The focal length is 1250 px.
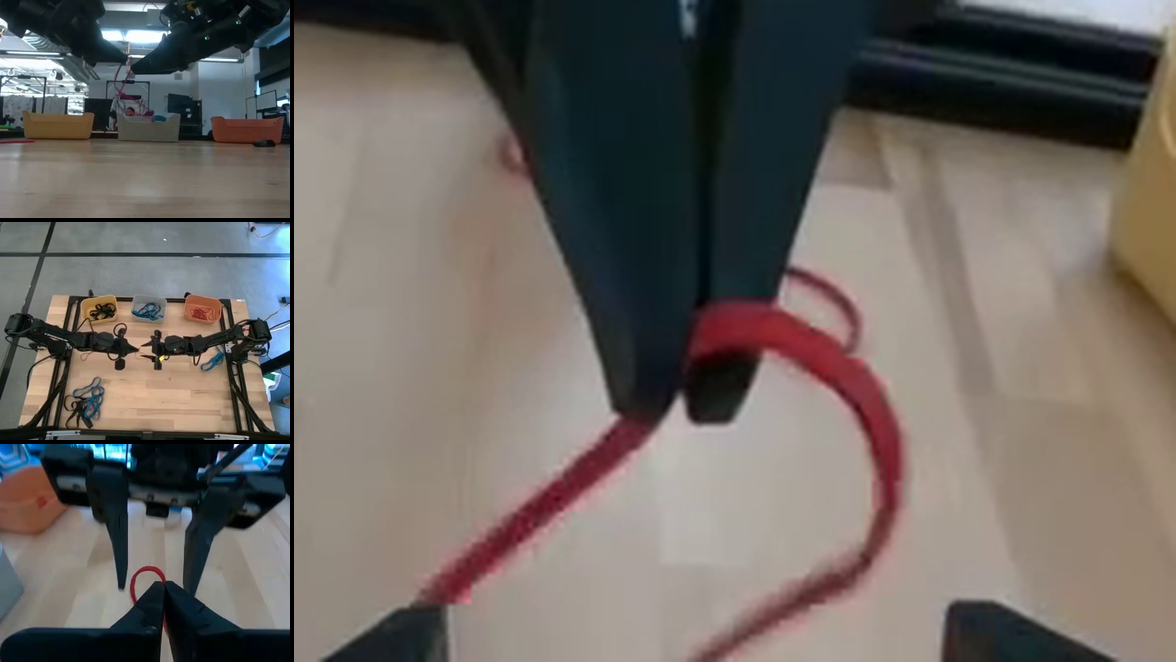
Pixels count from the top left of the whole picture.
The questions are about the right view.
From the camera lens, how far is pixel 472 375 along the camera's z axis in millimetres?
339

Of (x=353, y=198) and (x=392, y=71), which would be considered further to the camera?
(x=392, y=71)

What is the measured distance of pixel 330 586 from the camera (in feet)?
0.89

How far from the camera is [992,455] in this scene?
36.7 centimetres

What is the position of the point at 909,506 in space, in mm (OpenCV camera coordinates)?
(45, 47, 342)

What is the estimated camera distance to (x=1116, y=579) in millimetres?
341

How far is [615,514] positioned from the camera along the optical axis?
1.022 feet

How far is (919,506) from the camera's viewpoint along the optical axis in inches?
13.52

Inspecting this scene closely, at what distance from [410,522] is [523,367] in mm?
67

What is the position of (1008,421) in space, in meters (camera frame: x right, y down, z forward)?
(0.079, 0.028, 0.382)

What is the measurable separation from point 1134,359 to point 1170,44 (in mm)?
99

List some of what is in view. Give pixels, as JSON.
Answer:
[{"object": "red rubber band", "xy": [888, 475]}]

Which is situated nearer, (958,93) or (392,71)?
(392,71)

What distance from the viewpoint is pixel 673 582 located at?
0.30 meters

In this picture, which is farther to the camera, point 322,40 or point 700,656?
point 322,40

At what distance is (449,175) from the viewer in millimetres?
415

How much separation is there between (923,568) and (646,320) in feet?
0.78

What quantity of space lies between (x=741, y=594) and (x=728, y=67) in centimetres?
20.9
